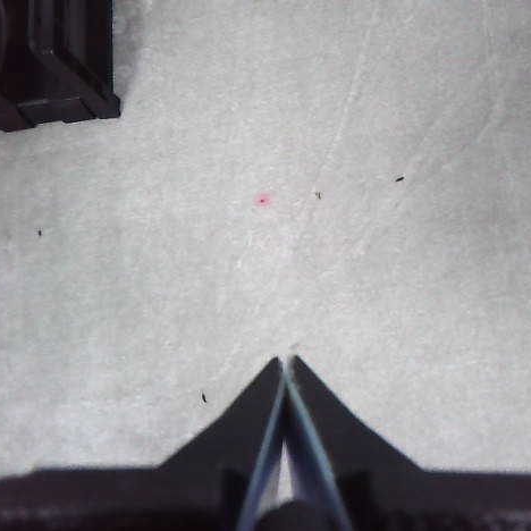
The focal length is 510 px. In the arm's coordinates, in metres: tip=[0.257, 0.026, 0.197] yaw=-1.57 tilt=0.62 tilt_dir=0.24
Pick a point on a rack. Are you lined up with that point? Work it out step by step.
Rack: at (8, 56)
Going straight down, the gripper lands at: (334, 380)
Gap right in the picture ≈ -0.233 m
Gap up in the picture ≈ 0.227 m
Picture right, in the arm's axes = (cos(yaw), sin(yaw)) = (cos(-1.57), sin(-1.57)) = (0.001, -1.000)
Picture up, in the arm's axes = (-sin(yaw), cos(yaw)) = (1.000, 0.001)
Move = gap right × picture right + gap up × picture up = -0.233 × (0.001, -1.000) + 0.227 × (1.000, 0.001) = (0.227, 0.233) m
New position = tip + move = (0.257, 0.026) + (0.227, 0.233) = (0.484, 0.259) m
Length of the move = √(0.227² + 0.233²) = 0.325 m
Lined up (within 0.02 m)? 0.325 ≥ 0.02, so no
